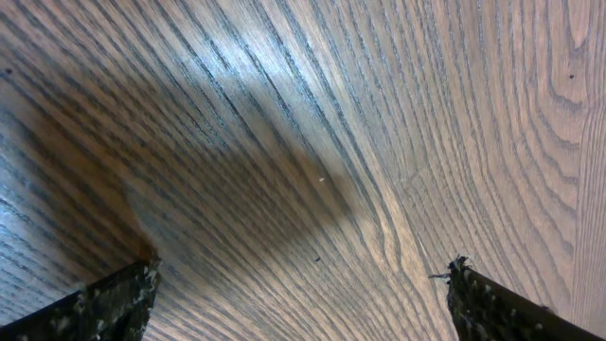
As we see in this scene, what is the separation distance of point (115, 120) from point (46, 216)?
3.1 cm

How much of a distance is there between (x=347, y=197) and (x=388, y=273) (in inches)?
2.22

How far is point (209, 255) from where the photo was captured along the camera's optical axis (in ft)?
0.339

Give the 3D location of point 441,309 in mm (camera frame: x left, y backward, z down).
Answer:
(-85, -189, 86)

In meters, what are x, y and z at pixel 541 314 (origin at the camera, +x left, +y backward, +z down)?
(-0.050, -0.064, 0.030)

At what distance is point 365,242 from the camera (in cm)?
13.4

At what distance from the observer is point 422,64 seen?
0.110m

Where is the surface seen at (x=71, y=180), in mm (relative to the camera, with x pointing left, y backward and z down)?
(59, -77, 2)

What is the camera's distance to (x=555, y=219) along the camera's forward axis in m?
0.209

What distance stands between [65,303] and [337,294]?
0.104 meters

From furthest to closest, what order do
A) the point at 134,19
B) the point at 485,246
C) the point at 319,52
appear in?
1. the point at 485,246
2. the point at 319,52
3. the point at 134,19

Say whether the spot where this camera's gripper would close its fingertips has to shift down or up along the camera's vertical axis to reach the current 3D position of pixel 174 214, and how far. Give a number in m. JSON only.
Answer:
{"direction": "up", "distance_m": 0.021}

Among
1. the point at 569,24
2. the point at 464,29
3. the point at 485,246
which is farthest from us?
the point at 485,246

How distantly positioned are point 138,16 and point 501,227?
0.204 meters

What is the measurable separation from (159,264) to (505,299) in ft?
0.315

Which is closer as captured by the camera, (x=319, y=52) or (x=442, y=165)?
(x=319, y=52)

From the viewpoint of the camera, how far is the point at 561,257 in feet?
0.795

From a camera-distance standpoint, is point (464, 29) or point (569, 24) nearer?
point (464, 29)

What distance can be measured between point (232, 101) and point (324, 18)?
0.118ft

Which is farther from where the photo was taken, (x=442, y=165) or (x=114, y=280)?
(x=442, y=165)

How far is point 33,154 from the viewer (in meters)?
0.072

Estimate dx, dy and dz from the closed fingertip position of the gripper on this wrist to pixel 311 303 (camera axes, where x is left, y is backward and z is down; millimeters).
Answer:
(-4, -39, 24)

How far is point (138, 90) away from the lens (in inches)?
3.00

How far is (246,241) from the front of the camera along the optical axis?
108 millimetres

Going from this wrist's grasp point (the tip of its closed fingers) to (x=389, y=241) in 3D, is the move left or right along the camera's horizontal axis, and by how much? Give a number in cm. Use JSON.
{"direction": "right", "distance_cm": 4.0}

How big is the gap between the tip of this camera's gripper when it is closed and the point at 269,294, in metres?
0.033

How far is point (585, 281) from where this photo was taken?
293 millimetres
